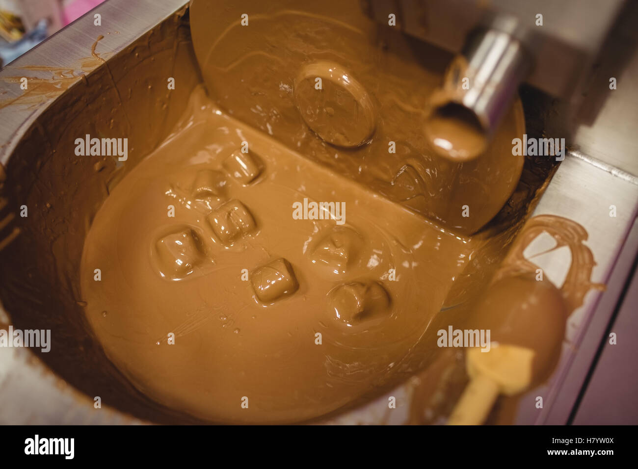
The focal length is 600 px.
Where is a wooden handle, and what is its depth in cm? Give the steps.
Location: (474, 402)
Opposite edges: (457, 424), (491, 379)
Span in the image = √((491 - 457)² + (424 - 379)²) = 56 px
Actual span ≈ 3.3 cm
Depth = focal length · actual span / span in the image = 600 · 3.3 / 56 = 35.4 cm
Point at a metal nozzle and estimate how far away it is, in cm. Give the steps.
Location: (476, 93)
Opposite edges: (443, 155), (508, 34)
Span in the image = √((508 - 443)² + (155 - 34)²) = 137 px
Actual span ≈ 7.4 cm
Depth = focal length · actual span / span in the image = 600 · 7.4 / 137 = 32.4 cm
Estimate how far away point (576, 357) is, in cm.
36.5
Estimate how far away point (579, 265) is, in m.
0.380
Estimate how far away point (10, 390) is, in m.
0.369
